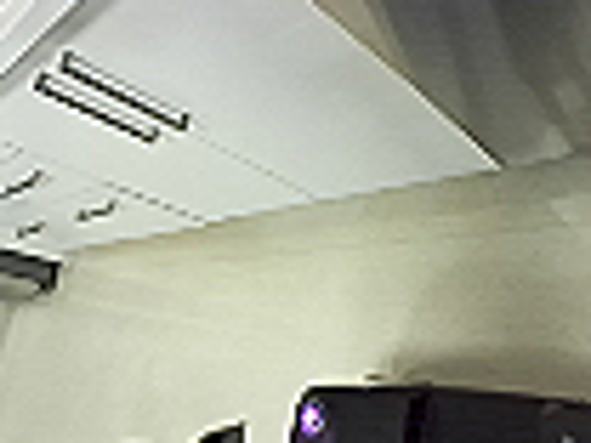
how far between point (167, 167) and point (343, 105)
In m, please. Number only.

0.55

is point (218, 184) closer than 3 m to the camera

yes

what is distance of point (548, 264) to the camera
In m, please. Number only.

0.94

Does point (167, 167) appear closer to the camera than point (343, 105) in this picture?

no

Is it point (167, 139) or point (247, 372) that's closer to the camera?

point (167, 139)

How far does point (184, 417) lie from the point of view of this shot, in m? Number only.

1.58

